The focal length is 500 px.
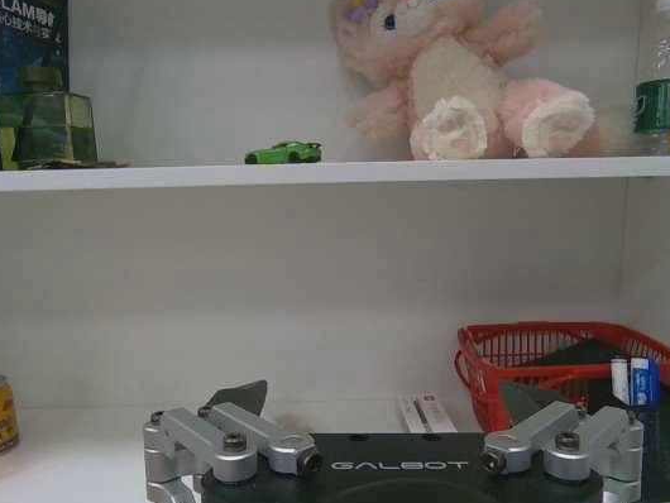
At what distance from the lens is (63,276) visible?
0.734m

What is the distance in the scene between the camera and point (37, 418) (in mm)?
727

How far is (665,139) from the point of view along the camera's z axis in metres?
0.542

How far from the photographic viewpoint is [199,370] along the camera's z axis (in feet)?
2.454

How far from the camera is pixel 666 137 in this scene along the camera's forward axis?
54.1 centimetres

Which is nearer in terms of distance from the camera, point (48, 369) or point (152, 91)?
point (152, 91)

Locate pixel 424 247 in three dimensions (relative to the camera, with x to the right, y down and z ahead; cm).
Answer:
(12.8, -0.6, 71.3)

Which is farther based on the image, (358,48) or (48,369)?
(48,369)

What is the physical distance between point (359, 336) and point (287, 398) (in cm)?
14.6

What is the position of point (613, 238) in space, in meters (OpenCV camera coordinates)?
(0.406, -0.020, 0.704)

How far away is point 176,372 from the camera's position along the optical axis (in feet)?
2.459

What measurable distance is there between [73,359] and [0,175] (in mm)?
372

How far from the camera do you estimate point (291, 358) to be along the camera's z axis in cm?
74.1

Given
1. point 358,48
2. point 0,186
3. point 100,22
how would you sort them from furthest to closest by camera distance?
1. point 100,22
2. point 358,48
3. point 0,186

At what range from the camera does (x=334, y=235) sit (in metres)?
0.714

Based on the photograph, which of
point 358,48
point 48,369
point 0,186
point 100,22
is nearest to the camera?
point 0,186

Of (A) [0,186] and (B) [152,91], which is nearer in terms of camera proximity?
(A) [0,186]

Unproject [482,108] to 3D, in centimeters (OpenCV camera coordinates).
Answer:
(16.5, -16.0, 55.6)

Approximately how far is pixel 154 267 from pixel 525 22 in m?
0.574

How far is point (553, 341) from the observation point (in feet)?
2.350

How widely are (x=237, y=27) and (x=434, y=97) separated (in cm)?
29.1

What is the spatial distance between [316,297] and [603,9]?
0.556 meters

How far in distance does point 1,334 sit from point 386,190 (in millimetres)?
604
